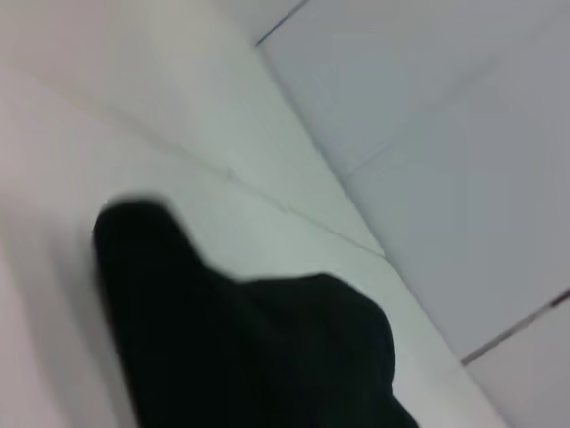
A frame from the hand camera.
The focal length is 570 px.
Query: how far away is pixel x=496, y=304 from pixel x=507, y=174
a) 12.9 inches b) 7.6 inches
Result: b)
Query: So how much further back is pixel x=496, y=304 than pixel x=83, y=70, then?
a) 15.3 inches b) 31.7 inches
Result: a)
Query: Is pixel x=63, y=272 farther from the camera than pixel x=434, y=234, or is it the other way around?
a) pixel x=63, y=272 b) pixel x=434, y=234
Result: b)
